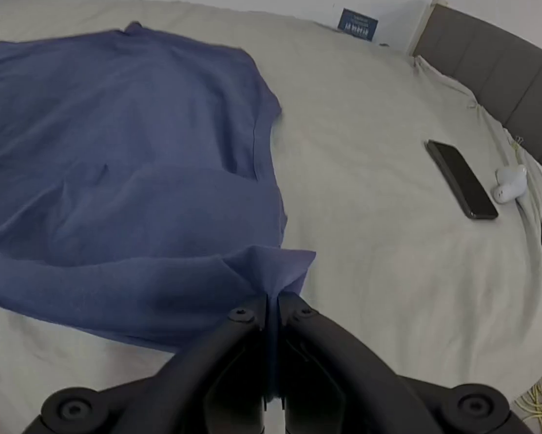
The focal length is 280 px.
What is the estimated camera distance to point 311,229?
0.762 feet

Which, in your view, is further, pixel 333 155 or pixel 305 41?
pixel 305 41

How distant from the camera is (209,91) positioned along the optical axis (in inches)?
12.09

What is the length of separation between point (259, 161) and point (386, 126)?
26.0 centimetres

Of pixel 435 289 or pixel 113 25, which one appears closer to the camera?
pixel 435 289

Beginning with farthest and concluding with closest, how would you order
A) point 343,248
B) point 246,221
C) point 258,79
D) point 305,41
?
point 305,41 → point 258,79 → point 343,248 → point 246,221

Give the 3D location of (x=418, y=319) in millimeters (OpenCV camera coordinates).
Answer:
(118, 87, 198)

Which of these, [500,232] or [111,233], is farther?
[500,232]

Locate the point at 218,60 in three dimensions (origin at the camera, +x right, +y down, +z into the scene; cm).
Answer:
(-8.1, -23.2, 36.7)

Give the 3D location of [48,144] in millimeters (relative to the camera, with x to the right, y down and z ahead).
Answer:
(-211, -59, 201)

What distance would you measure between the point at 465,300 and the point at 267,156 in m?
0.242

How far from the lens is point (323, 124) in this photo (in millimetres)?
350

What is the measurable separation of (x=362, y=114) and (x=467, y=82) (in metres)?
0.651

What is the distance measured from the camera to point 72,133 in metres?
0.217

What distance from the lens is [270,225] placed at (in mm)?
213

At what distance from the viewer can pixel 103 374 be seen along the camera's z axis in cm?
13.0

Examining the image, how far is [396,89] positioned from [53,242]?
0.654m

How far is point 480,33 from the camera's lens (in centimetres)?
61.5

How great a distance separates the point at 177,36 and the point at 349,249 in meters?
0.430

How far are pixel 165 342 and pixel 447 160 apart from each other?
45.3cm

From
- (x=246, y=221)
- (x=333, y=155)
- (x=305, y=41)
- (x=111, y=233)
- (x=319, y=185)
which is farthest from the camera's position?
(x=305, y=41)

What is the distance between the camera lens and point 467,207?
0.322 metres

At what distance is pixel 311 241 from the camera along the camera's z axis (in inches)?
8.83
